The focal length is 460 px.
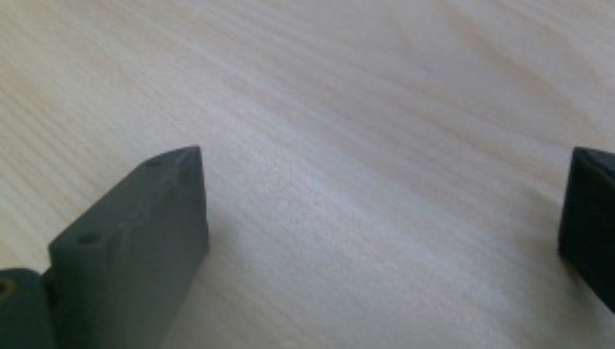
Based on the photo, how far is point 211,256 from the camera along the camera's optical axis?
0.10 metres

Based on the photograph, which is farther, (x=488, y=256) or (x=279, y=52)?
(x=279, y=52)

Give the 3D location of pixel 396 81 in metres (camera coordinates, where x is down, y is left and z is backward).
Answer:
(-0.024, -0.024, -0.119)

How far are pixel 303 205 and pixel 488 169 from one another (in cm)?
4.4

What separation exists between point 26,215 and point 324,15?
0.09 metres

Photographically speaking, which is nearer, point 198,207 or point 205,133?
point 198,207

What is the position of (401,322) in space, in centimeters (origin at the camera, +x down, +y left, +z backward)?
(3.0, -1.9, -9.4)

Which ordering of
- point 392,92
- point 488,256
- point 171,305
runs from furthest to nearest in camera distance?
point 392,92 → point 488,256 → point 171,305

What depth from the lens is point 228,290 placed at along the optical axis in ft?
0.33

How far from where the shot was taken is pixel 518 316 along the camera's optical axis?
9.2cm

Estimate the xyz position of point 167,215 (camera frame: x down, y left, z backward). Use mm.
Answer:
(6, 22, -76)

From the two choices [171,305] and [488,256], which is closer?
[171,305]

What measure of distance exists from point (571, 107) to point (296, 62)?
0.07m

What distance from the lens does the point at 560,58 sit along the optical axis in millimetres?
119

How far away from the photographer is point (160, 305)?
74 mm

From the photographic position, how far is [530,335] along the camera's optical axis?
9.0cm

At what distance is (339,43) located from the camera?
0.415ft

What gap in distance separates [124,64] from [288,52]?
0.147 feet

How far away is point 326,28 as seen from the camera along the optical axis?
0.423 ft

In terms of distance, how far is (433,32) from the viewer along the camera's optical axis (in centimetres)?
12.6

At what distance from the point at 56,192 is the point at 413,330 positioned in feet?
0.28

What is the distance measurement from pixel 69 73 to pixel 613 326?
5.68 inches

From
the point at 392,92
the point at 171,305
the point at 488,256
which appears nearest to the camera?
the point at 171,305
